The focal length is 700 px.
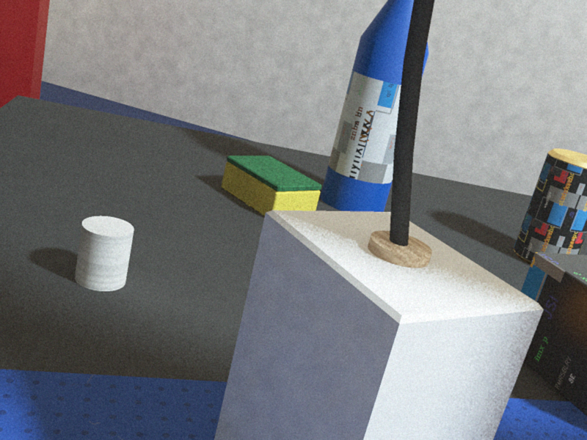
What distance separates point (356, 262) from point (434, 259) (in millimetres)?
43

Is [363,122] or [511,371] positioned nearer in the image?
[511,371]

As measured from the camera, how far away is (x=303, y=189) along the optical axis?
0.715m

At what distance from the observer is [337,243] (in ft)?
0.956

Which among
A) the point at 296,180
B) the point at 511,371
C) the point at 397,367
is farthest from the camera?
the point at 296,180

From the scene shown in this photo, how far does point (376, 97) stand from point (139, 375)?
0.436m

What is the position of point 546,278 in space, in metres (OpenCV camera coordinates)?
(0.186, 0.043, 0.518)

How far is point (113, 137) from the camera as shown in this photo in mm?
856

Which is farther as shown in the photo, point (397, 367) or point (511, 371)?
point (511, 371)

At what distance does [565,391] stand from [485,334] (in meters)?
0.269

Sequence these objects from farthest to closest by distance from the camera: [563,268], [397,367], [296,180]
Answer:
[296,180]
[563,268]
[397,367]

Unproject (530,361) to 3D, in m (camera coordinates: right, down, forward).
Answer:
(0.178, 0.106, 0.527)

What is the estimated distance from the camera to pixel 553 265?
512mm

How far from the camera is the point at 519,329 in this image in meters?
0.278

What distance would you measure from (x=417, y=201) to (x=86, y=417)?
0.609 meters

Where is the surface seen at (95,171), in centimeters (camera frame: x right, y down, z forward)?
(-20.5, -5.0, 72.4)

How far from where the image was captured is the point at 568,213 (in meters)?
0.728

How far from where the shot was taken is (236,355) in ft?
1.101

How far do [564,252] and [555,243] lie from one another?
1.5cm

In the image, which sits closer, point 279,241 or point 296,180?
point 279,241

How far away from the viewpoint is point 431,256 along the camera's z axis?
30.3 cm

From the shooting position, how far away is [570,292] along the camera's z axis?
49.7 centimetres

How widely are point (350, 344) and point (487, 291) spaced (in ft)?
0.202
